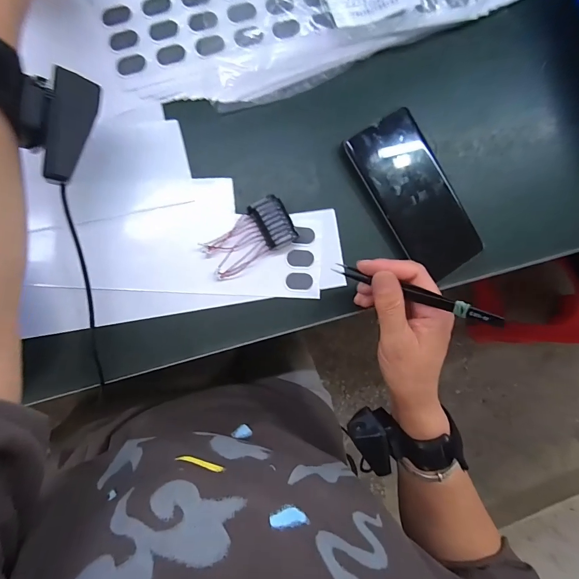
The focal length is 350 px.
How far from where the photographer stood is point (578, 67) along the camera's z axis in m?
0.369

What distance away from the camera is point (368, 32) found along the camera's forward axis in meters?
0.305

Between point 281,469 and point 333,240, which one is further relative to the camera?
point 333,240

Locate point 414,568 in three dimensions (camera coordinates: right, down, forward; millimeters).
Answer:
(87, 194, 239)

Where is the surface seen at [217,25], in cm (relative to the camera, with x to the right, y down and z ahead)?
(-6.2, -22.9, 30.0)

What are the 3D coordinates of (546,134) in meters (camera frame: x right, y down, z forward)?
(0.275, -0.165, 0.365)

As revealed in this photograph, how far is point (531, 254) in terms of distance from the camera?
1.137 ft

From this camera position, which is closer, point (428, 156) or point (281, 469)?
point (281, 469)

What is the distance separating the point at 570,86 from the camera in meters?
0.369

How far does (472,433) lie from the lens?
1208 millimetres

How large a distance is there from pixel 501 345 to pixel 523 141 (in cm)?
87.8

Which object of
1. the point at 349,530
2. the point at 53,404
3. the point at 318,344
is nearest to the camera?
the point at 349,530

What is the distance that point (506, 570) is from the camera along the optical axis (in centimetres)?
29.8

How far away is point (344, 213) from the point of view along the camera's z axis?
32.9 cm

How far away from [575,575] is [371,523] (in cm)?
102.2

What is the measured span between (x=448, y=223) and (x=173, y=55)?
0.946 ft

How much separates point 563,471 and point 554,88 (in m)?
1.276

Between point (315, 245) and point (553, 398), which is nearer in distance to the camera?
point (315, 245)

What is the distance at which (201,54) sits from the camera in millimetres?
297

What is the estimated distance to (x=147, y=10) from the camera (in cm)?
29.5

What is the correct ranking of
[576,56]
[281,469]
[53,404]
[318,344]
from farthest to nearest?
[318,344] > [53,404] > [576,56] > [281,469]

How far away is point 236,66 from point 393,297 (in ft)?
0.774

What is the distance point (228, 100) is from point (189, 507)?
318 mm
